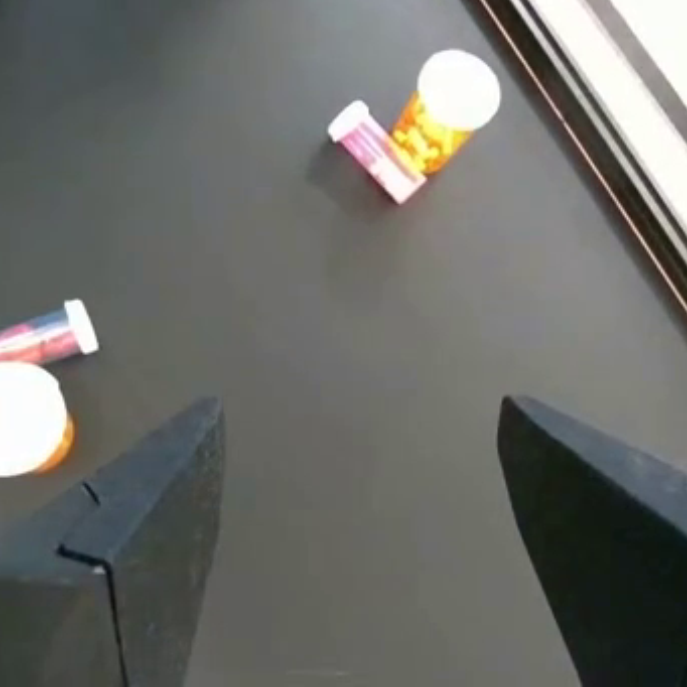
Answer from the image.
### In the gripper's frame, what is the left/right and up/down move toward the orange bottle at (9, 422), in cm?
left by 13, down by 7

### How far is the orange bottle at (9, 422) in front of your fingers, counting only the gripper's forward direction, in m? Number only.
0.14

